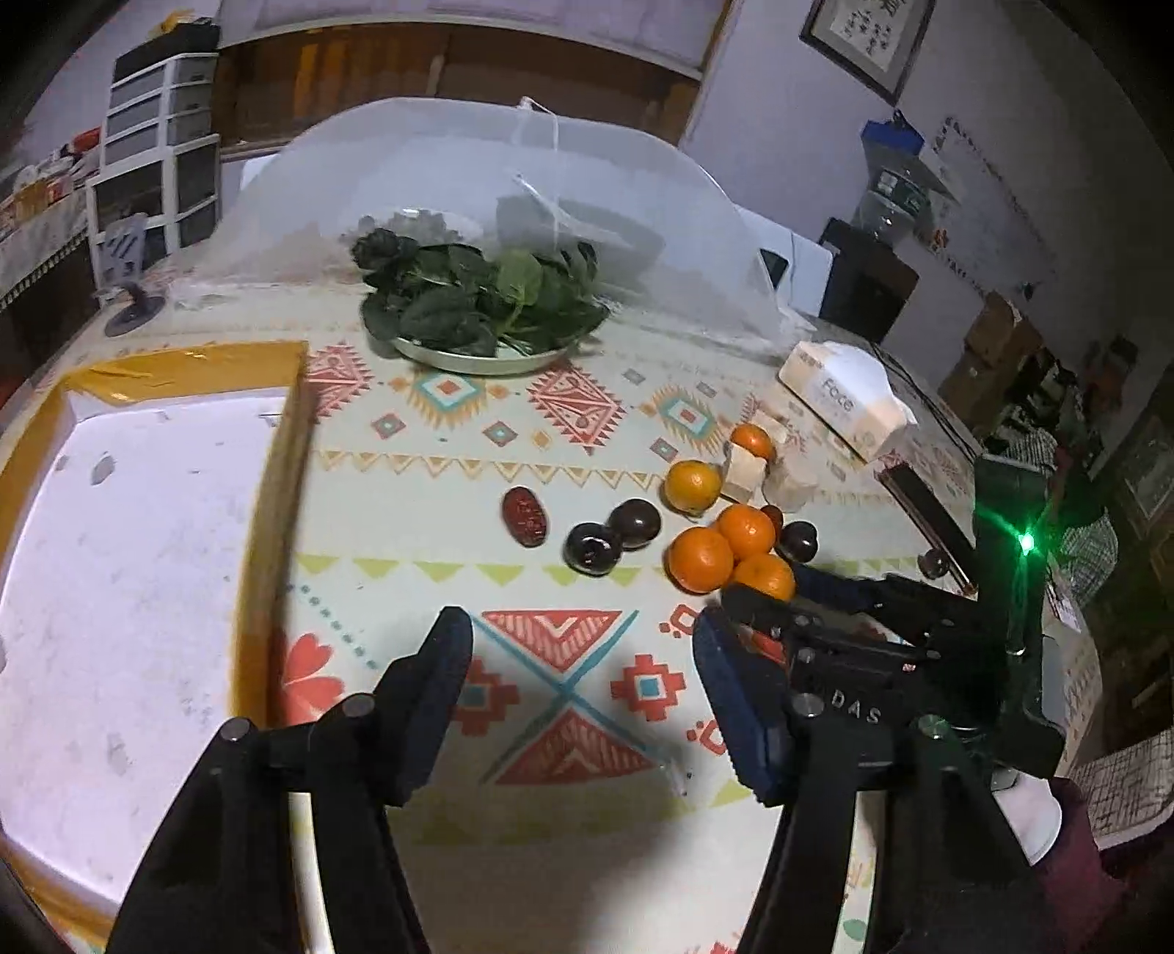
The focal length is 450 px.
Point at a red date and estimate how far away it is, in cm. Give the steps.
Pixel: (525, 516)
Endpoints: (510, 488), (539, 546)
Span in the image = sqrt((539 - 510)^2 + (546 - 488)^2) = 65 px
True span: about 3.3 cm
Distance from the camera = focal length * true span / span in the image = 450 * 3.3 / 65 = 22.8 cm
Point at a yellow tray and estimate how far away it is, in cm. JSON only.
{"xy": [276, 470], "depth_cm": 17.5}
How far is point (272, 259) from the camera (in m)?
0.333
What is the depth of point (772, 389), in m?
0.443
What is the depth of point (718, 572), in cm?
22.2
